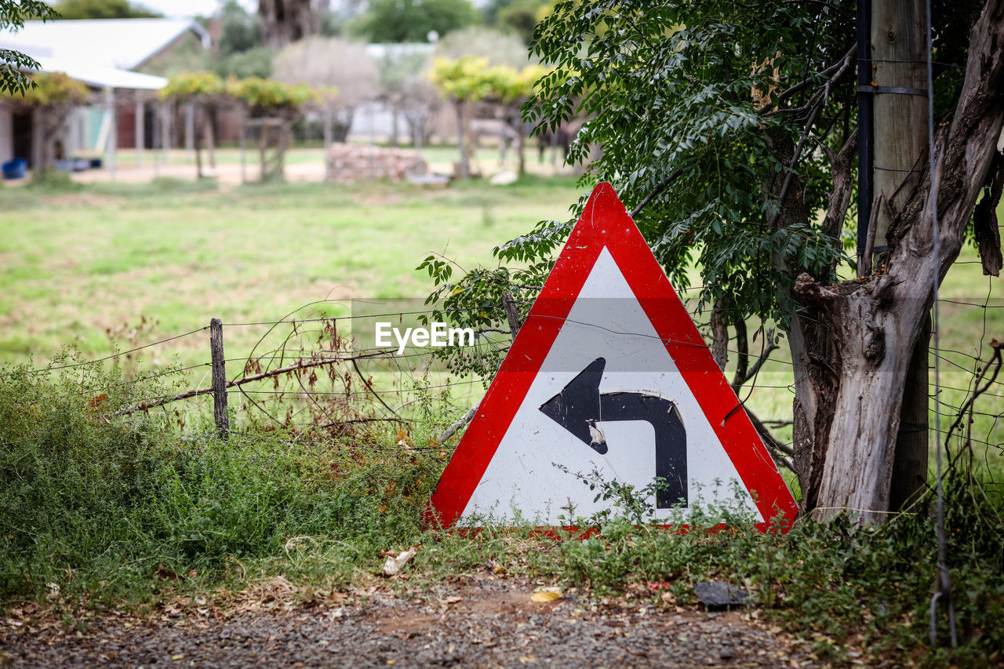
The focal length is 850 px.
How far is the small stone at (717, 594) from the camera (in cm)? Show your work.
Endpoints: (696, 594), (748, 594)
True size ≈ 20.9 cm
Apparent size = 748 - 696 = 52 px
Depth = focal length * true size / apparent size = 850 * 20.9 / 52 = 341.6 cm
